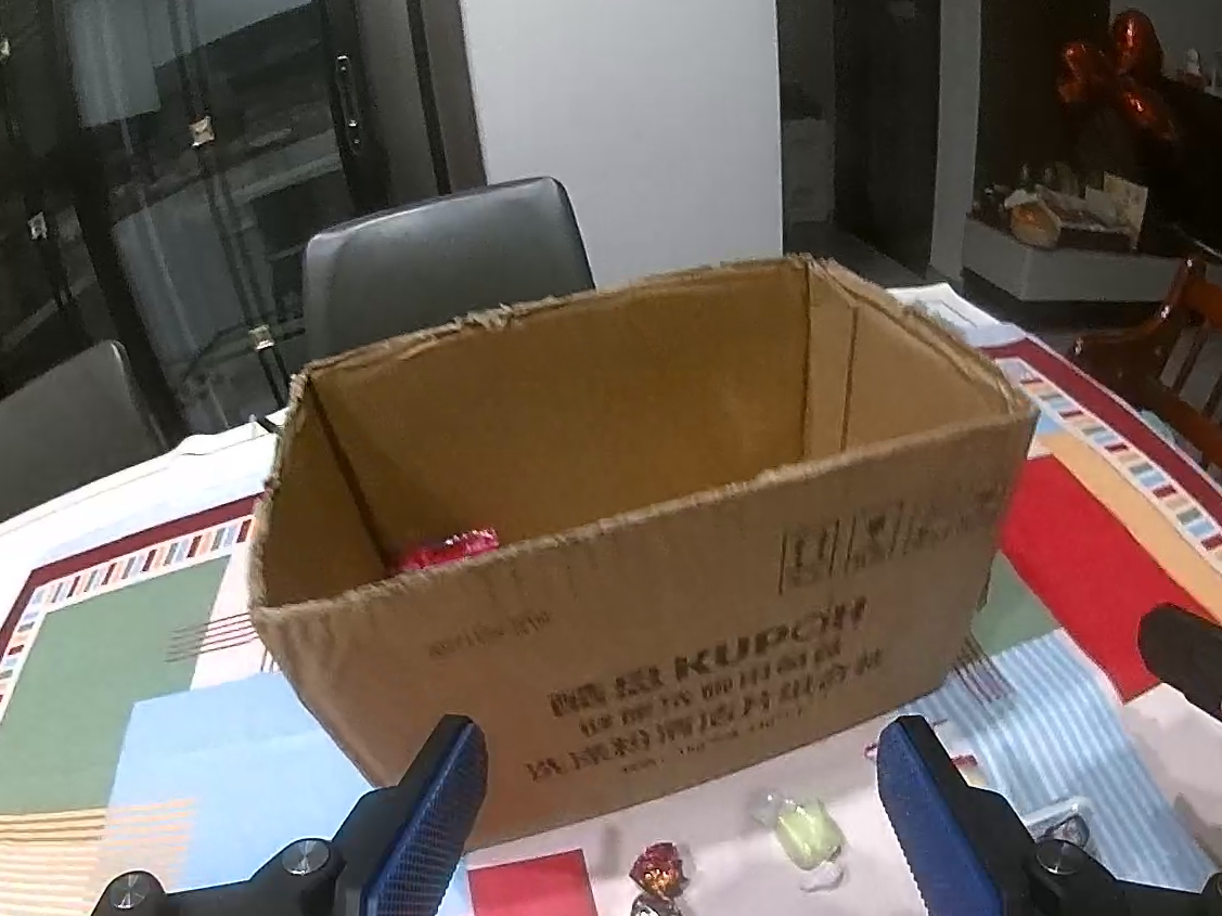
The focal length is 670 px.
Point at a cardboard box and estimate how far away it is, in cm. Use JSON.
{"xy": [650, 428], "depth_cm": 30.5}
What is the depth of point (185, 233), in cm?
101.4
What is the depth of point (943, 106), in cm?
201.0
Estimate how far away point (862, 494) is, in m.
0.170
